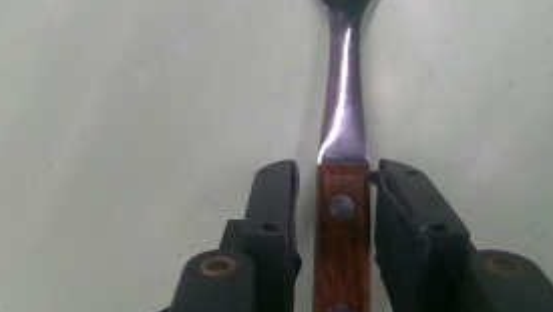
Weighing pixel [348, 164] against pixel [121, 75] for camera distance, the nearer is pixel [348, 164].
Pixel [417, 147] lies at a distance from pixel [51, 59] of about 11 centimeters.
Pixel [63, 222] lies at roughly 13 centimeters from the camera.
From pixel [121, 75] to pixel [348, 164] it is 8 centimeters.
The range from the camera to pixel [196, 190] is 13 centimeters.
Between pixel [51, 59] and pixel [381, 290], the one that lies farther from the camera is pixel [51, 59].
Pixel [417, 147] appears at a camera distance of 12 centimeters.
